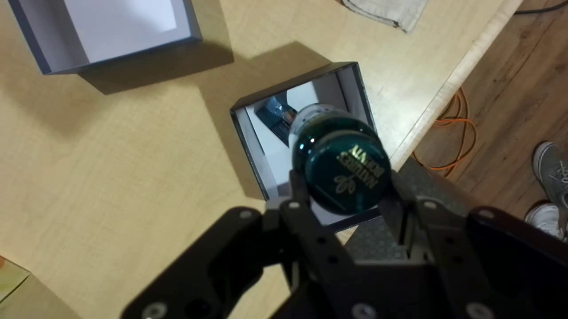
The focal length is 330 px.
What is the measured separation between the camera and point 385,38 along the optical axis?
379 mm

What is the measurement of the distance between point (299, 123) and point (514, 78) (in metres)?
1.301

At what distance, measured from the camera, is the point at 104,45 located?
367 millimetres

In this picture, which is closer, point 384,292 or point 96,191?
point 384,292

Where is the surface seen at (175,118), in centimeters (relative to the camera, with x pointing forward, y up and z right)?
(39.4, 5.0, -13.4)

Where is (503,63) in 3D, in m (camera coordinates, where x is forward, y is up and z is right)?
(1.153, 0.345, 0.769)

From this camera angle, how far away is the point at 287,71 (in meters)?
0.385

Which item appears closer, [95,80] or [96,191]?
[95,80]

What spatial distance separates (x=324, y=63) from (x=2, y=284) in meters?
0.484

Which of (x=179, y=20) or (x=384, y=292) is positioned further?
(x=179, y=20)

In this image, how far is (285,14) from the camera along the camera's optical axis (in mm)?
367

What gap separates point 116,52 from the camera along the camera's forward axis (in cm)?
36.9

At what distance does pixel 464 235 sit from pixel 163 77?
1.189 ft

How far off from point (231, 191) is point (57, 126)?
0.220 m

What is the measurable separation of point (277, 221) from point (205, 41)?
1.007 ft

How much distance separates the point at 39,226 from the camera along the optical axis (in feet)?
1.395

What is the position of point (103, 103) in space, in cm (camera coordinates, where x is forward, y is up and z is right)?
(38.6, 6.8, -21.6)

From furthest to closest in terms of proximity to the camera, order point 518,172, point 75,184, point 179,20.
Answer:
point 518,172
point 75,184
point 179,20

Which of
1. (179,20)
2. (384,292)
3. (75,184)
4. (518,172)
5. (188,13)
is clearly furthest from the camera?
(518,172)

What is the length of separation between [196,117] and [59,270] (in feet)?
0.953

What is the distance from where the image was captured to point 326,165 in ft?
0.500

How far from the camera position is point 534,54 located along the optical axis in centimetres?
115.1

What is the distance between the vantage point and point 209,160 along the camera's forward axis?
410mm
